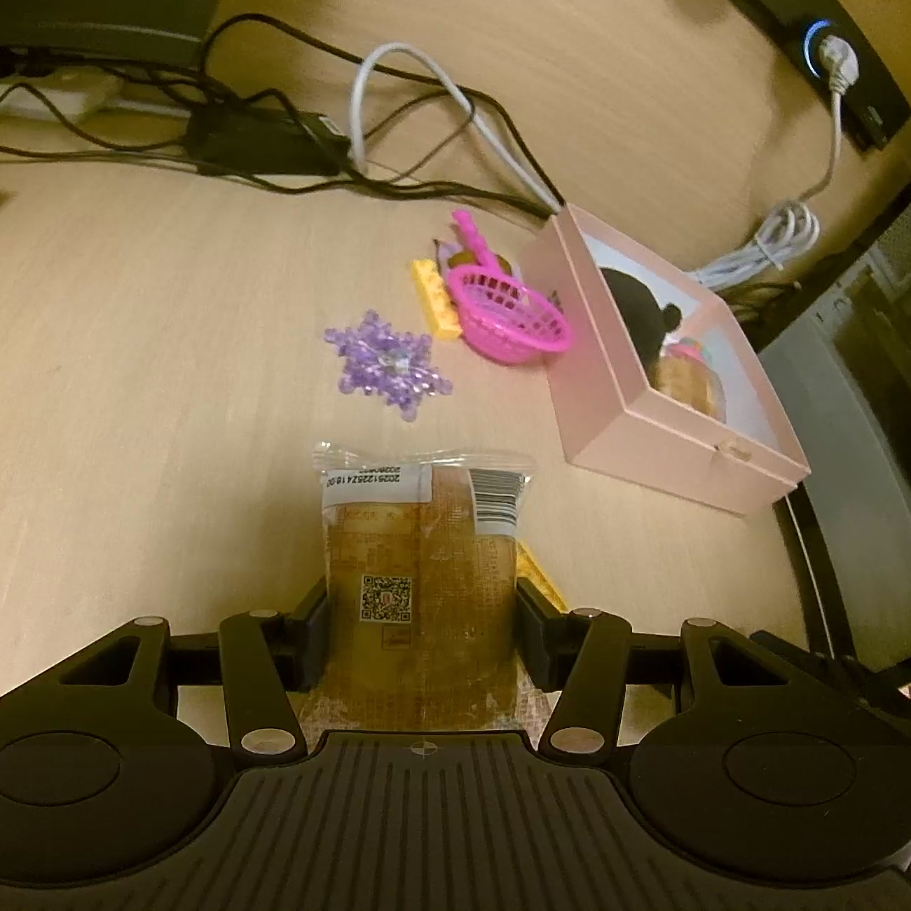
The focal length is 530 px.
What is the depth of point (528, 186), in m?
0.38
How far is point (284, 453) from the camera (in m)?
0.21
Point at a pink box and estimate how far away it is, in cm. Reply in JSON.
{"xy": [621, 428], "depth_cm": 25.8}
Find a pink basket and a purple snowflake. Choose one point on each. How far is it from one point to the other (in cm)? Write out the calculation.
Pink basket: at (516, 330), depth ≈ 26.9 cm
Purple snowflake: at (391, 365), depth ≈ 25.8 cm
Offset in the image plane ≈ 6.8 cm
Depth offset = 26.9 - 25.8 = 1.1 cm
Straight-line distance = sqrt(offset in the image plane^2 + depth offset^2) = sqrt(6.8^2 + 1.1^2) = 6.9 cm
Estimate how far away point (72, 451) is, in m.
0.16
